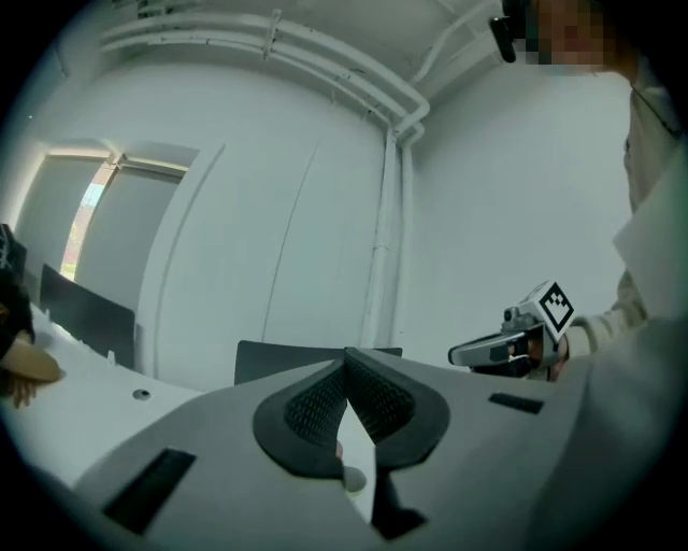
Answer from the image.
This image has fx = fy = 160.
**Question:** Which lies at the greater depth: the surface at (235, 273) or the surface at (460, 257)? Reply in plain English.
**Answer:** the surface at (460, 257)

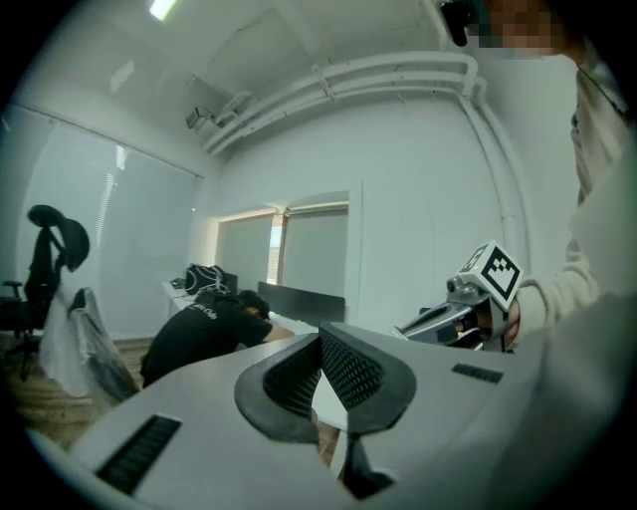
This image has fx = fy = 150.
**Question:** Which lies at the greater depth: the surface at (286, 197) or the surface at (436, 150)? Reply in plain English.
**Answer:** the surface at (286, 197)

